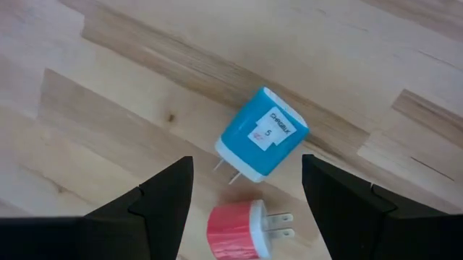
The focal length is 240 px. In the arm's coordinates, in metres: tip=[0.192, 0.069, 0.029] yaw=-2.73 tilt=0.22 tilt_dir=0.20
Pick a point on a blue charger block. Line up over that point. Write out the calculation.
Blue charger block: at (268, 129)
Going straight down, the gripper lands at: (256, 157)
Gap right in the image ≈ 0.005 m
Gap up in the image ≈ 0.015 m
Image right, in the arm's axes = (cos(yaw), sin(yaw)) = (cos(-2.73), sin(-2.73)) = (-0.916, -0.400)
Image up, in the arm's axes = (-sin(yaw), cos(yaw)) = (0.400, -0.916)
Move = gap right × image right + gap up × image up = 0.005 × (-0.916, -0.400) + 0.015 × (0.400, -0.916) = (0.001, -0.016) m
Target = tip + move = (0.192, 0.069) + (0.001, -0.016) = (0.193, 0.053) m
Length of the move = √(0.001² + (-0.016)²) = 0.016 m
Lined up to begin with (within 0.02 m)? 0.016 < 0.02, so yes
